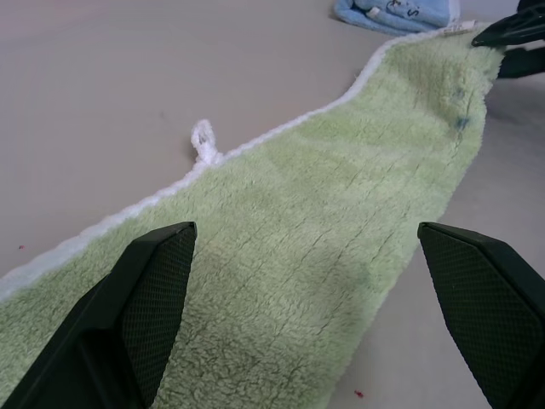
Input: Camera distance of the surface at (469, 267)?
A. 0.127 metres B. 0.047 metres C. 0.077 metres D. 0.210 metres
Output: C
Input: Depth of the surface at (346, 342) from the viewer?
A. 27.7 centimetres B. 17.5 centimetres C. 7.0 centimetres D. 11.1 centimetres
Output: D
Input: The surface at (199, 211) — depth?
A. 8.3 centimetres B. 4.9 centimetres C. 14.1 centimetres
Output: C
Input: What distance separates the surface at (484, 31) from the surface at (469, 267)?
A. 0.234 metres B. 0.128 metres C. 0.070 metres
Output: A
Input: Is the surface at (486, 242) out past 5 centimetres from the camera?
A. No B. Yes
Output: B
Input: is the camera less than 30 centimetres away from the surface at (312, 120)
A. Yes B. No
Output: A
